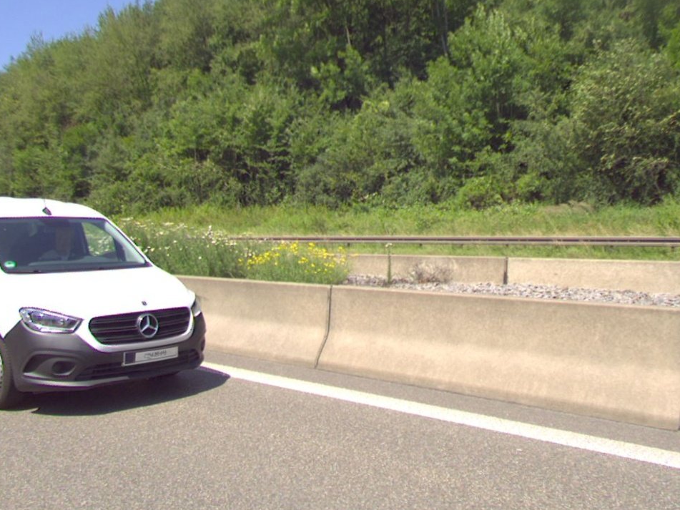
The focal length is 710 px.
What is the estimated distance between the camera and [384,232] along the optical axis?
3490cm

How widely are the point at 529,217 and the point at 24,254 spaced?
84.9 ft

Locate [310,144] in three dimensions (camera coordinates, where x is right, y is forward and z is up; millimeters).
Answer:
(-1906, 45901, 6955)

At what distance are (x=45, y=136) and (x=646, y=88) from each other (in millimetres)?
63914

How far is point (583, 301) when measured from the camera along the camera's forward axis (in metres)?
6.86

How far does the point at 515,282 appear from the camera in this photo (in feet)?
27.2

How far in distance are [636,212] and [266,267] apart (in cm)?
2561

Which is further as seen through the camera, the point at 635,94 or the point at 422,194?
the point at 422,194

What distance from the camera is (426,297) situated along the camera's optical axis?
661 cm

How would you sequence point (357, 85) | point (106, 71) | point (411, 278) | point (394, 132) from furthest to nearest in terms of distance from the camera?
point (106, 71) → point (357, 85) → point (394, 132) → point (411, 278)

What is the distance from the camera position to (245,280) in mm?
10055

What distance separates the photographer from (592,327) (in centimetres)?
556

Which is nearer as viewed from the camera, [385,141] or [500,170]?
[500,170]

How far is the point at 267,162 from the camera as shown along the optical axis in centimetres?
4765

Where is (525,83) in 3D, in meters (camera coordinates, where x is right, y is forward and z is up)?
(9.92, 37.68, 8.91)

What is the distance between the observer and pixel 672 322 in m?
5.22

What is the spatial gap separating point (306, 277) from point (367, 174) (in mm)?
33114

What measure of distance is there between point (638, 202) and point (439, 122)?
36.5 ft

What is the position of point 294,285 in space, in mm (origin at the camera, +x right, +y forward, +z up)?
(-491, 7787, -314)

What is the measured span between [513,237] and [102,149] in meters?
47.6

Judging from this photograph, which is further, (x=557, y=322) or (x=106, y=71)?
(x=106, y=71)

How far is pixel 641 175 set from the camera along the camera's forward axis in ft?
101

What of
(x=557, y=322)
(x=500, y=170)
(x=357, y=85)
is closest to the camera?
(x=557, y=322)
